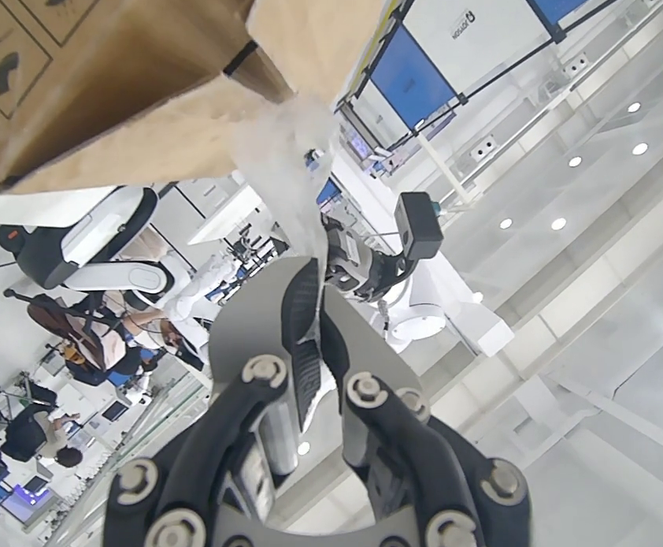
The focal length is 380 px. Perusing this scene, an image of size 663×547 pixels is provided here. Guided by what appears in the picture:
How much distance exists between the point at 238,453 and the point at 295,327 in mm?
43

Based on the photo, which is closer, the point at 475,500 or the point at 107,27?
the point at 475,500

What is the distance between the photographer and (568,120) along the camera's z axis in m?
6.442

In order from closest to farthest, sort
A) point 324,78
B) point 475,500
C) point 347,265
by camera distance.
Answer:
point 475,500 < point 324,78 < point 347,265

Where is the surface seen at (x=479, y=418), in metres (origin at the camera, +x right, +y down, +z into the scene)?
(2.467, 2.418, 6.235)

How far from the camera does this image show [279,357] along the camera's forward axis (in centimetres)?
9.7

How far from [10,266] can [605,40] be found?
7.733 meters

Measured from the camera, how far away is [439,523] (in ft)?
0.199

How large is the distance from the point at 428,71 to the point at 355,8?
13.891ft

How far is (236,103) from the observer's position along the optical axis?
0.194 m

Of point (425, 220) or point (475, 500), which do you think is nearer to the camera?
point (475, 500)

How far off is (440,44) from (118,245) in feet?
10.775

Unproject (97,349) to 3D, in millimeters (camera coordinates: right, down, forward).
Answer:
(-1595, 516, 2447)

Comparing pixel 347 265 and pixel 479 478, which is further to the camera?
pixel 347 265

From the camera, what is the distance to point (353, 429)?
8.7 cm

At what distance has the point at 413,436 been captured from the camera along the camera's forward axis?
77 millimetres

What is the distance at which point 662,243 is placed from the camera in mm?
5683

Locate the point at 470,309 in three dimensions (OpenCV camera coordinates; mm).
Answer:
(2291, 595, 6265)

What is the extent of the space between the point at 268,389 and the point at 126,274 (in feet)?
6.769

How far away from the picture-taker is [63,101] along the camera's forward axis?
0.479 ft

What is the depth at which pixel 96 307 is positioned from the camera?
241.1 cm

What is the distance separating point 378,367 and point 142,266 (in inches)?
81.02

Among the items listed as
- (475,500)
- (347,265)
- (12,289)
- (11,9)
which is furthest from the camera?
(12,289)
